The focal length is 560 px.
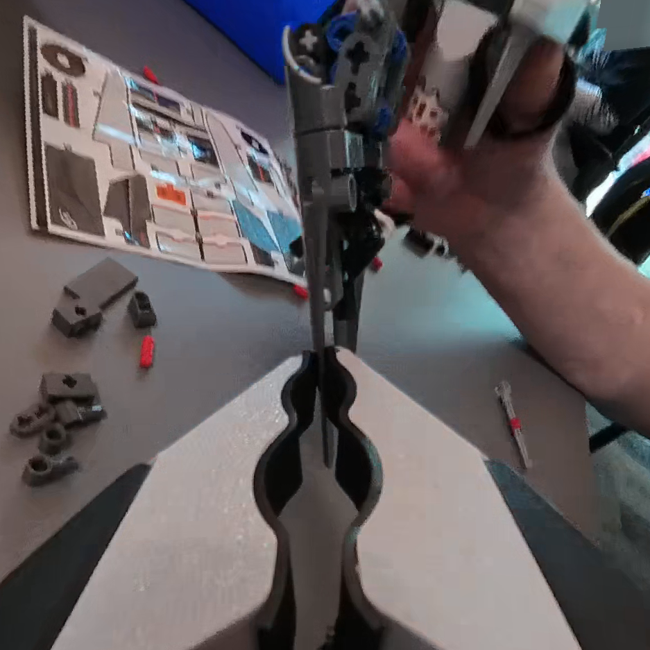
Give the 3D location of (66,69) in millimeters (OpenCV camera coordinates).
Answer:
(-142, -133, 330)

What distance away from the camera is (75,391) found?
19.6 centimetres

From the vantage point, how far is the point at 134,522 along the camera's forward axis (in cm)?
7.8

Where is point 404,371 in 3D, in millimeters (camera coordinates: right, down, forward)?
(46, 32, 333)

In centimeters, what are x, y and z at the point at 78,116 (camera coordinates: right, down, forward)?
(-13.1, -10.4, 31.4)

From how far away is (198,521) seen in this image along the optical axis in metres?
0.08

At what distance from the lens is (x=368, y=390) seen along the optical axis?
0.370 ft

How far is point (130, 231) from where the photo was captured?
284 mm

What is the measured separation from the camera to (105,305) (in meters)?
0.24

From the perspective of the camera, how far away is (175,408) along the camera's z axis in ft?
0.74

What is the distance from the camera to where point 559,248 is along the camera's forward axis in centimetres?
36.3

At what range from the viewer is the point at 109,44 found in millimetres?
408
